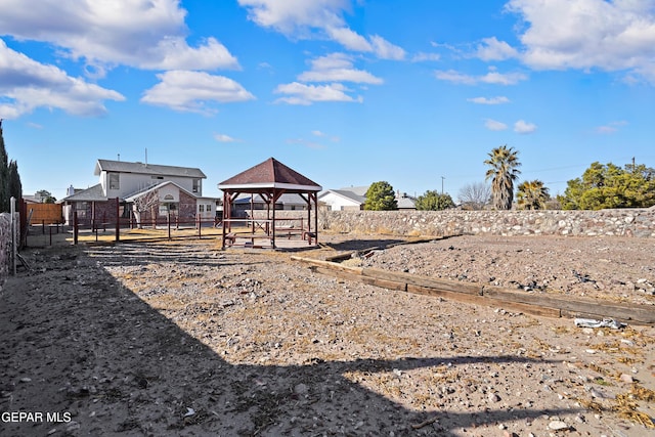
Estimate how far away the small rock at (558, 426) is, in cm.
277.8
